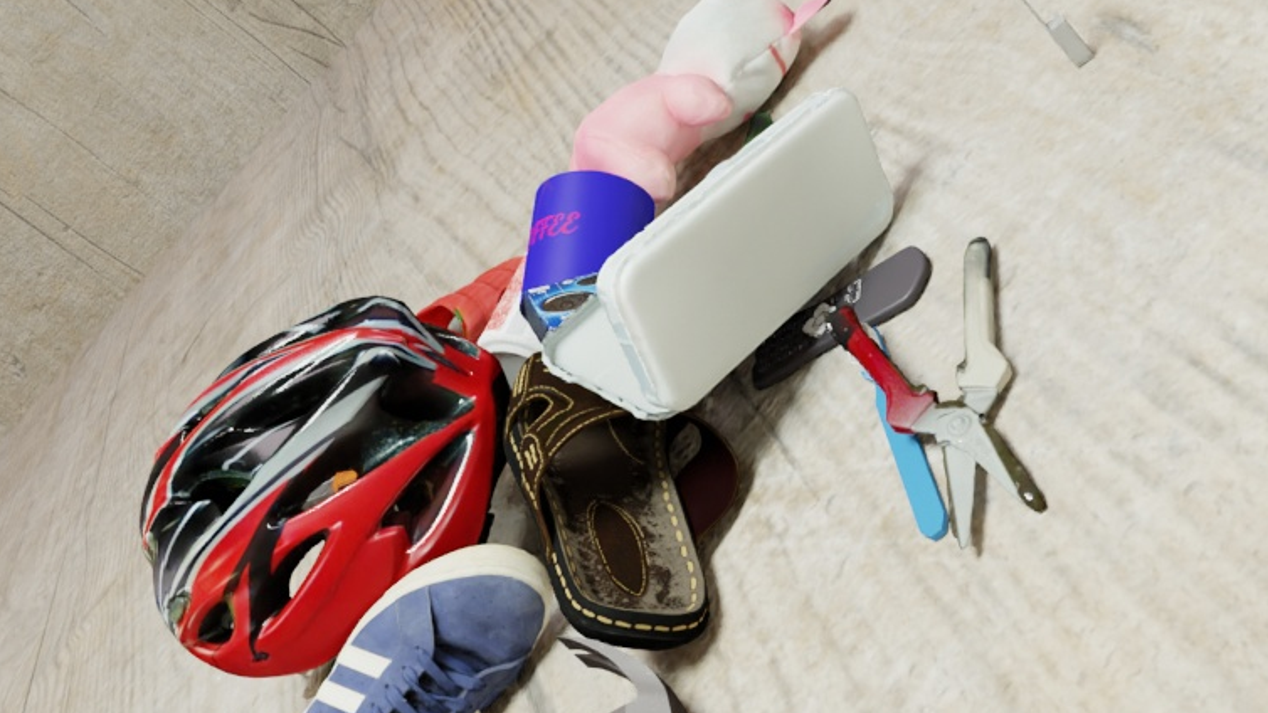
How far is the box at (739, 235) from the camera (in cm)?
85.4
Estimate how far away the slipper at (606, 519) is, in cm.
83.3
